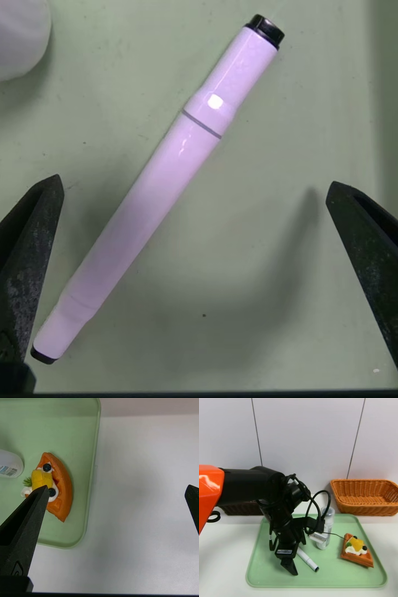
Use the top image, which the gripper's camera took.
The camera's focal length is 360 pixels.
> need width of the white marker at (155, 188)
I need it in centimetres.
About 1.5 cm.
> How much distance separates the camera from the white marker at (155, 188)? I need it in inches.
It's about 4.8 in away.
